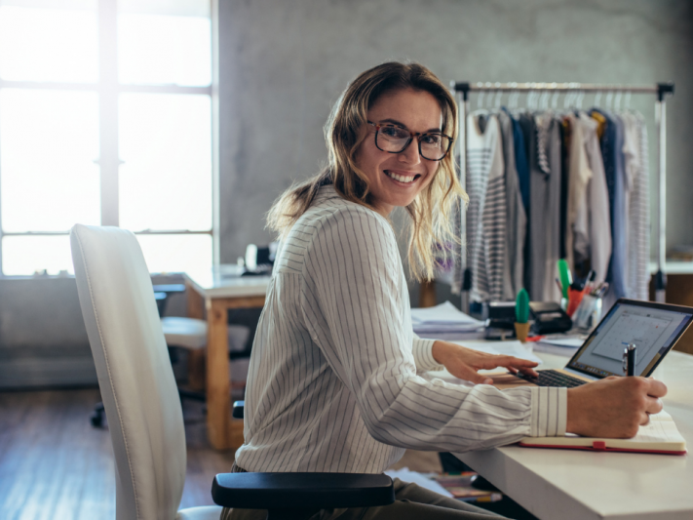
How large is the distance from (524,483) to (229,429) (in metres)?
2.29

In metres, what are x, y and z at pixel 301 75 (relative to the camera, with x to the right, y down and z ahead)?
(-0.33, -1.34, 4.32)

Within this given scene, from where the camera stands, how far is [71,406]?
142 inches

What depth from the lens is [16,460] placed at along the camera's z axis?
268 centimetres

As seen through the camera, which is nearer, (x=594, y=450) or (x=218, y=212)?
(x=594, y=450)

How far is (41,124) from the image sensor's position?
4.21 metres

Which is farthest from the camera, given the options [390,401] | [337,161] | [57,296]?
[57,296]

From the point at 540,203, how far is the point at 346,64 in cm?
201

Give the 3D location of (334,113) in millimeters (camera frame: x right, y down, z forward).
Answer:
(-22, -275, 1121)

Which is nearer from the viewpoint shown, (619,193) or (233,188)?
(619,193)

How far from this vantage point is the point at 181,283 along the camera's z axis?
4407mm

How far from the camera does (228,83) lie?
13.9 ft

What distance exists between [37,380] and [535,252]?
11.1 ft

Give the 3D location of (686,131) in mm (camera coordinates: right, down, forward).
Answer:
(2597, -982, 4575)

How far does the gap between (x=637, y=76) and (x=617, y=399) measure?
15.0 ft

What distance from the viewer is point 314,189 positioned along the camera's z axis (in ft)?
3.43

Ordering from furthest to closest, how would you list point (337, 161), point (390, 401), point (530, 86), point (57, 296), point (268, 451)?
point (57, 296)
point (530, 86)
point (337, 161)
point (268, 451)
point (390, 401)

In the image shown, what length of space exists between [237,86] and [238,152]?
468 millimetres

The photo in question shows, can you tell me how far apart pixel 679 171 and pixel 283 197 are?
440cm

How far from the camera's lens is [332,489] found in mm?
676

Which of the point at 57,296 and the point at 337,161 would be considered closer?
the point at 337,161

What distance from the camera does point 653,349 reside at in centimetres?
102

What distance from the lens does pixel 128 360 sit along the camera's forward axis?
79 centimetres
